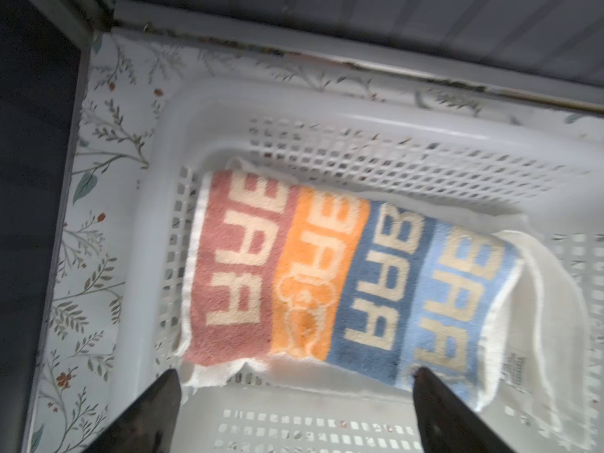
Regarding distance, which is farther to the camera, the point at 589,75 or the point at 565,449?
the point at 589,75

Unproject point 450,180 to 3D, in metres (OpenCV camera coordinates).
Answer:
(0.120, -0.034, 0.225)

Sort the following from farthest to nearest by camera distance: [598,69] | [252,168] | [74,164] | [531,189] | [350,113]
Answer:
[598,69] → [74,164] → [531,189] → [252,168] → [350,113]

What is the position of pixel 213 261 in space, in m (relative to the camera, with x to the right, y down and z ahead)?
(-0.059, 0.022, 0.181)

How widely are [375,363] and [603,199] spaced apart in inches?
8.08

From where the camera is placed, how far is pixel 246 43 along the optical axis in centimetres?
28.9

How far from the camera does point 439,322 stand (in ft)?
0.78

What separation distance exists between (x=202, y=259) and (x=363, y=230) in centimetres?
12.5

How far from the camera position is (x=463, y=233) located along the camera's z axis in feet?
0.74

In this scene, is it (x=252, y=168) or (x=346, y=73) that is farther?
(x=346, y=73)

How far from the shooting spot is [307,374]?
241 mm

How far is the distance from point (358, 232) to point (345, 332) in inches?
3.09

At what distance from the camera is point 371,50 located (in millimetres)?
302

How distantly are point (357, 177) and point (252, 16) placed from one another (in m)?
0.20

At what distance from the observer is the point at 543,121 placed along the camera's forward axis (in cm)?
30.0

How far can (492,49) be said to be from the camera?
29.9cm

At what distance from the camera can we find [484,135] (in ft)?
0.59

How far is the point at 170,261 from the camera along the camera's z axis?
0.17 metres

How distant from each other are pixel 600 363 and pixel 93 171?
44.6cm

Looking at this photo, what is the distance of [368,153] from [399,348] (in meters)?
0.15

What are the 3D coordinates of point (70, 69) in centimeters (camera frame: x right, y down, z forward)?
(-24.7, -15.6, 28.7)

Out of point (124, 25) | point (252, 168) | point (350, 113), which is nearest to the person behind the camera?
point (350, 113)

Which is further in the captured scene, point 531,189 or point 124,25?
point 124,25
